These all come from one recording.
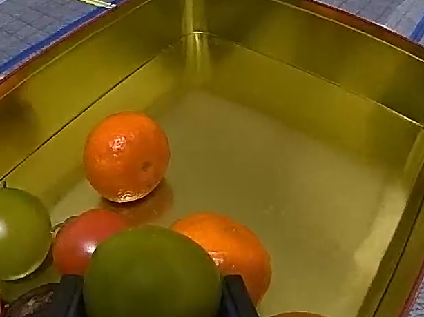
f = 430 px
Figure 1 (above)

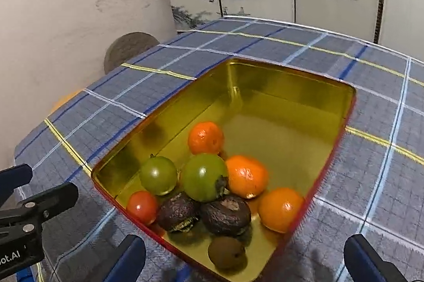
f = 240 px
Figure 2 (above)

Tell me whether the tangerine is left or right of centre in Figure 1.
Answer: Left
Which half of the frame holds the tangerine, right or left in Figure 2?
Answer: Right
